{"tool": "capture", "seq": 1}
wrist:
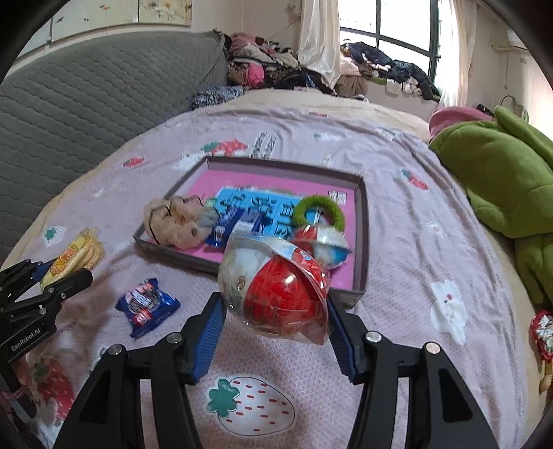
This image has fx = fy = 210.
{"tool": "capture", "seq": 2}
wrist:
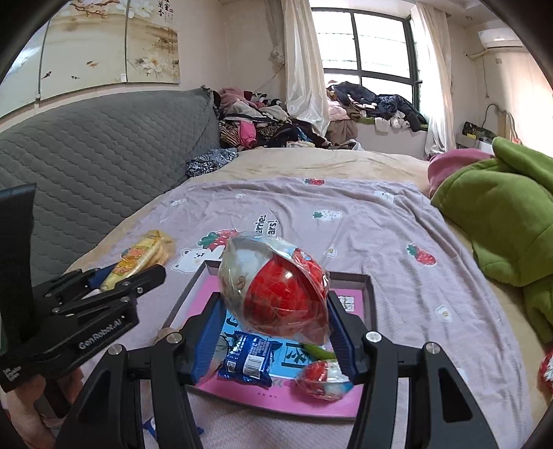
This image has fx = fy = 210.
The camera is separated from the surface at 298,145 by 1558 millimeters.
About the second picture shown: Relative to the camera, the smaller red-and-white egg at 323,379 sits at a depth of 185 millimeters.
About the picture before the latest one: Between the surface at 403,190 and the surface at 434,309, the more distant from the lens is the surface at 403,190.
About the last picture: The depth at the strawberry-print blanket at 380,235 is 443 millimeters.
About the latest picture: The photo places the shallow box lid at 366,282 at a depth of 325 millimeters.
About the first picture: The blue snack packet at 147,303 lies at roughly 191 millimeters from the camera.
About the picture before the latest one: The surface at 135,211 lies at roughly 322 millimeters from the camera.
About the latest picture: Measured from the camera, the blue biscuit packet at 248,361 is 230 millimeters away.
